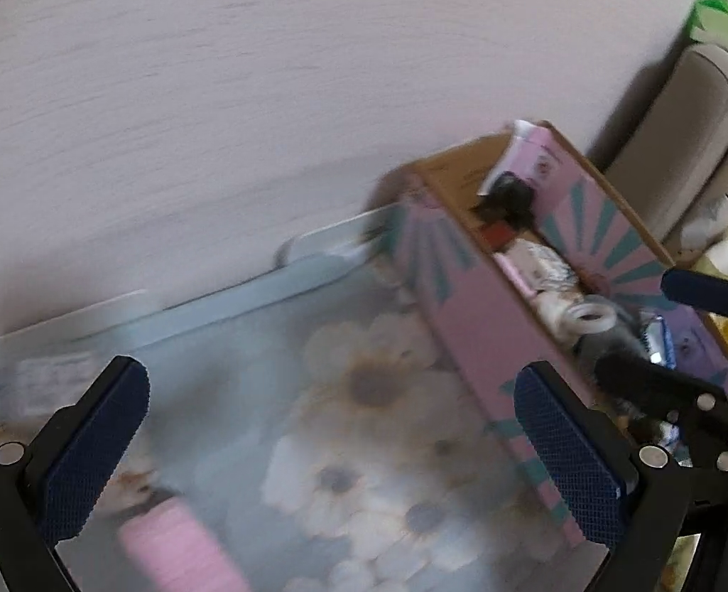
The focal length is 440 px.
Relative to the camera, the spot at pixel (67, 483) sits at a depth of 6 centimeters.
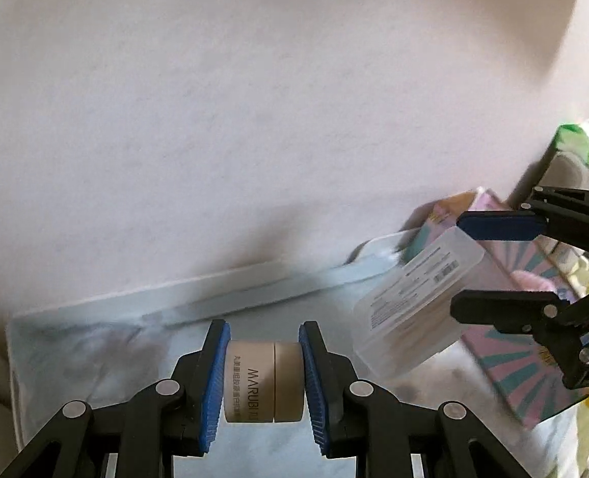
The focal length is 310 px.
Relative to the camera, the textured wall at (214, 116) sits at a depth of 18 centimeters.
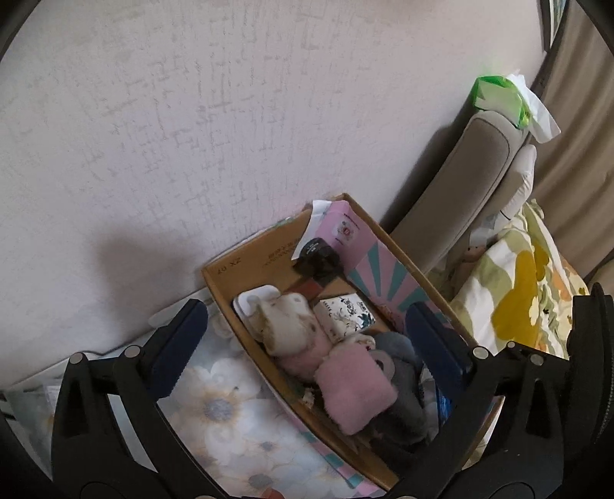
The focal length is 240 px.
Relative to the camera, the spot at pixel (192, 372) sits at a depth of 25 centimeters.
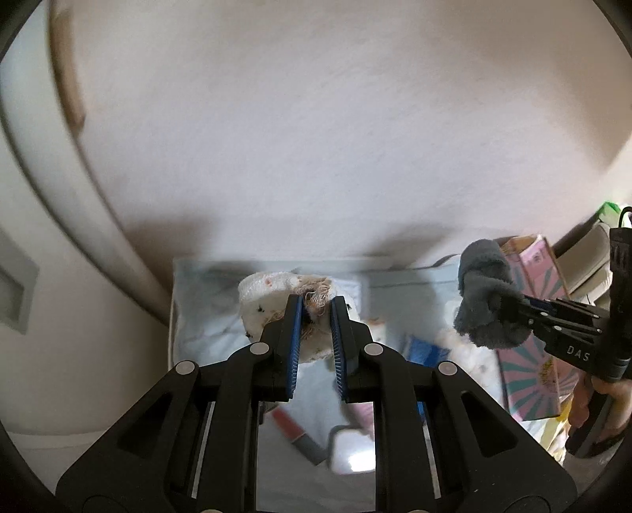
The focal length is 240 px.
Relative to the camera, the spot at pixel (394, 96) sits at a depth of 12 centimeters.
